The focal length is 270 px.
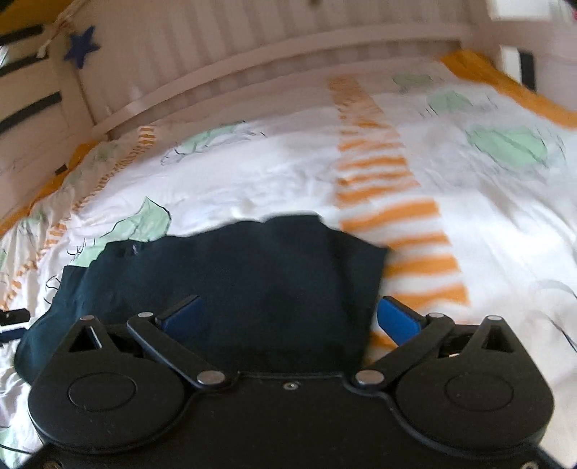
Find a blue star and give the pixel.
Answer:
(84,45)

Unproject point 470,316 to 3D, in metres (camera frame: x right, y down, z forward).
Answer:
(0.119, 0.053, 0.143)

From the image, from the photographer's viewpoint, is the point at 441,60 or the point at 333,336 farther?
the point at 441,60

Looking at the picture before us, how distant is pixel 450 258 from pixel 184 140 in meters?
0.833

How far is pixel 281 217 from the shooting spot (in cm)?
25.4

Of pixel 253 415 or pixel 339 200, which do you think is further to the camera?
pixel 339 200

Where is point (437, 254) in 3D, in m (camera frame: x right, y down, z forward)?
(0.116, 0.014, 0.191)

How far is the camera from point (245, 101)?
852 millimetres

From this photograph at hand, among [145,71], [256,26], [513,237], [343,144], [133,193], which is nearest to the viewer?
[513,237]

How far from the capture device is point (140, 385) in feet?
0.158

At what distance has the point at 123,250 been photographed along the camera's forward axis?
0.275m

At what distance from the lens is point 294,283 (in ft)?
0.659

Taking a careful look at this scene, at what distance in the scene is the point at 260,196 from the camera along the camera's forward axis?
0.354m

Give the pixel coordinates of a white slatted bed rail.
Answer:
(252, 47)

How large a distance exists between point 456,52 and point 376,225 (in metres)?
0.977

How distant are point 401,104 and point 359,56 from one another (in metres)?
0.464

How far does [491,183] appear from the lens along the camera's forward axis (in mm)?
225

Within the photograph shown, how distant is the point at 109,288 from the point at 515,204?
421 millimetres

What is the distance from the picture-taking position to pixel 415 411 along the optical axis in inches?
1.68
